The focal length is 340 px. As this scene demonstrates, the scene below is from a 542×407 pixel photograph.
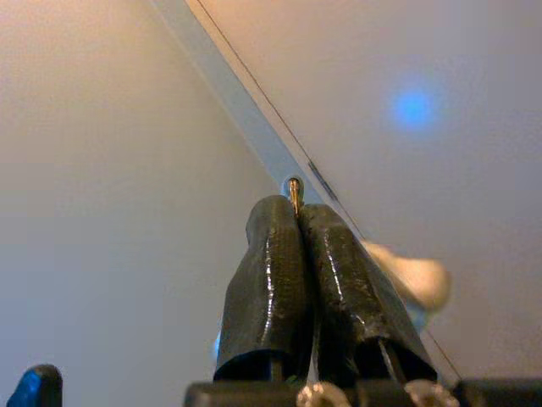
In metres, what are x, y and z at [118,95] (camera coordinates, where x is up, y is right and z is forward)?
(0.224, -0.327, 0.732)

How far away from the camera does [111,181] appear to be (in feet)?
2.10

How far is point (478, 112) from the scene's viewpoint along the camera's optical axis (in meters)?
0.60

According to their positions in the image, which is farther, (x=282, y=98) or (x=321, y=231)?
(x=282, y=98)

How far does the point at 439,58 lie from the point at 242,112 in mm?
477

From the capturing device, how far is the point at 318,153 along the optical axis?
0.84 metres

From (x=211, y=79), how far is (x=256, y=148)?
0.706 ft

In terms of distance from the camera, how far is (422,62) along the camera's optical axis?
0.64 metres

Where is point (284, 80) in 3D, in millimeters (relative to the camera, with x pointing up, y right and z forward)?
(295, 34, 852)

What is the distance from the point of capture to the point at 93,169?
0.63 meters

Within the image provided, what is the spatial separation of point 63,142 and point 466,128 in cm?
73.1

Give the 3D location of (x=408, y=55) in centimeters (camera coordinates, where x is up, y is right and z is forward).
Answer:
(27.6, 26.2, 65.2)

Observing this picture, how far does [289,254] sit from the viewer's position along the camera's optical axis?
0.217 ft

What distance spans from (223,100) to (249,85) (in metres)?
0.08

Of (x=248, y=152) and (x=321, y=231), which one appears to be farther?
(x=248, y=152)

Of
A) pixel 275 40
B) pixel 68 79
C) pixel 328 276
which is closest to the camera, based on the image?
pixel 328 276

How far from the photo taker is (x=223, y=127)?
2.806 ft

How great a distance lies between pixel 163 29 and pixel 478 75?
724mm

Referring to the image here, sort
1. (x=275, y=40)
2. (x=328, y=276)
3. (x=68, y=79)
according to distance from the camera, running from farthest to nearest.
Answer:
(x=275, y=40), (x=68, y=79), (x=328, y=276)

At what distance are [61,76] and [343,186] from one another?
0.64 m

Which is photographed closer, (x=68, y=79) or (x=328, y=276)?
(x=328, y=276)

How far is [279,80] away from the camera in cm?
86.4

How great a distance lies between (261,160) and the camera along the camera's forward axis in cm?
90.3
